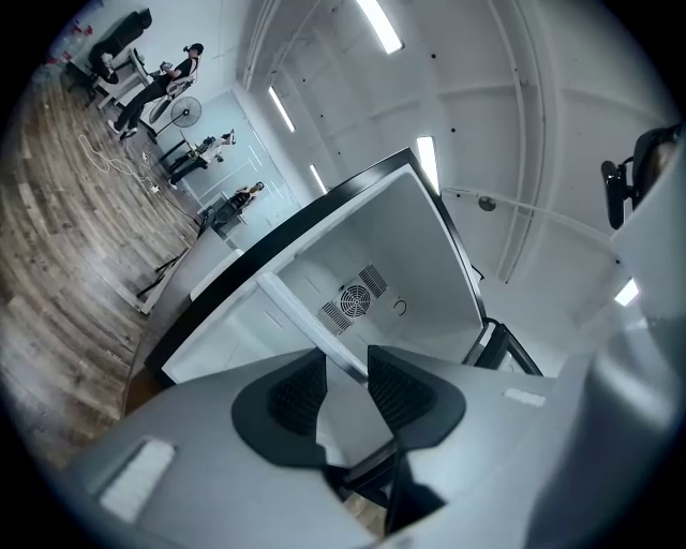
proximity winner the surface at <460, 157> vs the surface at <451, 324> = surface at <451, 324>
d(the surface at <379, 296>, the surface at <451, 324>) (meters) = 0.197
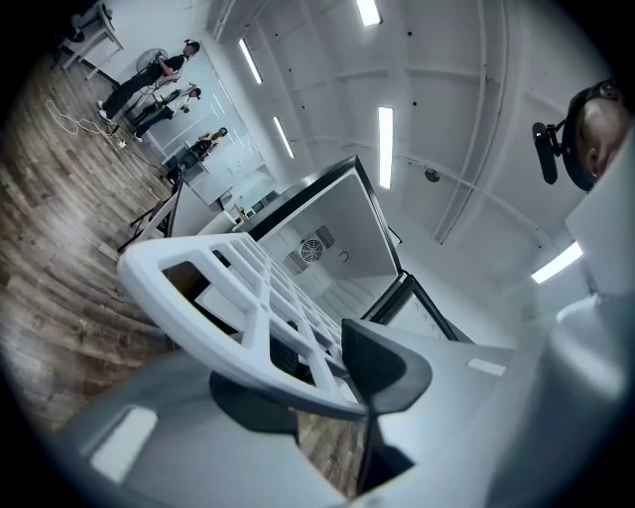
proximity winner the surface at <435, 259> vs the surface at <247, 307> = surface at <247, 307>
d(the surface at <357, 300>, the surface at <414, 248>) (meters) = 2.991
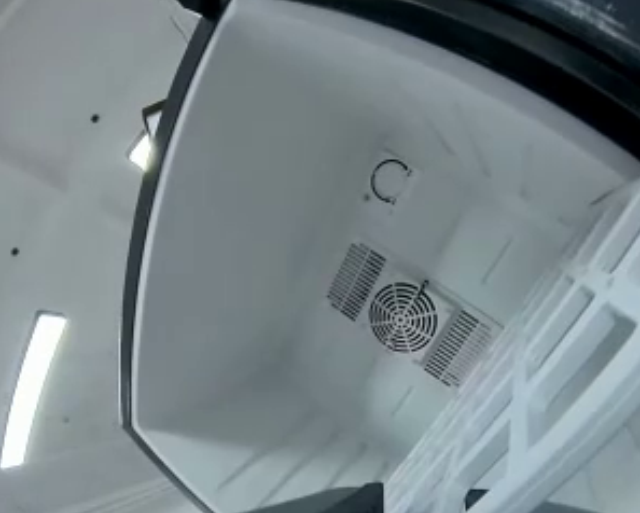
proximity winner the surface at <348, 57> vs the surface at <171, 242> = surface at <348, 57>
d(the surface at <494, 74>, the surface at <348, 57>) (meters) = 0.091
